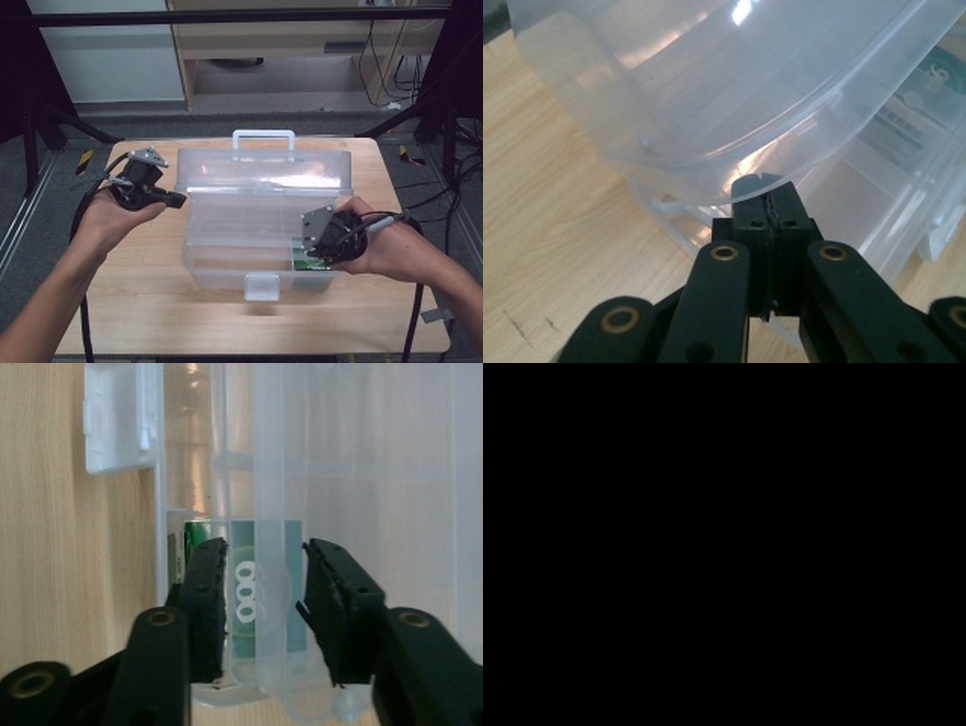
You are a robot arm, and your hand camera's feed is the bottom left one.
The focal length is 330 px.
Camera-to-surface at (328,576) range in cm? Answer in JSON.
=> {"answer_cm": 9.0}
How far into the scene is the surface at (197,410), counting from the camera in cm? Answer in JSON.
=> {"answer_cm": 27.0}
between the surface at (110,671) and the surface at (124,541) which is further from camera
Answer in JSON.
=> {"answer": "surface at (124,541)"}
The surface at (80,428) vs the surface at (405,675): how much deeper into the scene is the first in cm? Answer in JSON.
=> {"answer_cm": 17.6}
